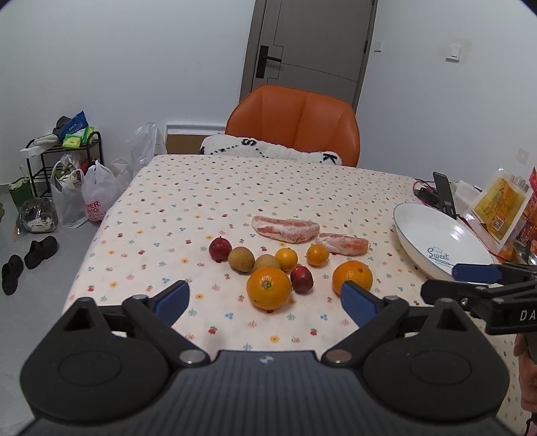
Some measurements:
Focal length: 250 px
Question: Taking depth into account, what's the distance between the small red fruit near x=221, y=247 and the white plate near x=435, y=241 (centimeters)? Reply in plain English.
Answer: A string stretched from the small red fruit near x=221, y=247 to the white plate near x=435, y=241 would measure 35.2 cm.

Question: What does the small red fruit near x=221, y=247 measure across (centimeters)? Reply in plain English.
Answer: The span of the small red fruit near x=221, y=247 from edge to edge is 2.3 cm.

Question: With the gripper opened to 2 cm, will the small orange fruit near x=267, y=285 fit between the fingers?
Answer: Nope.

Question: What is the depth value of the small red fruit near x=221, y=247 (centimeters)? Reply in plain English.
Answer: The camera is separated from the small red fruit near x=221, y=247 by 25.7 cm.

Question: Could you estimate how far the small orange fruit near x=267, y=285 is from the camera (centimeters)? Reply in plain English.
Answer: In camera coordinates, the small orange fruit near x=267, y=285 has a depth of 20.6 cm.

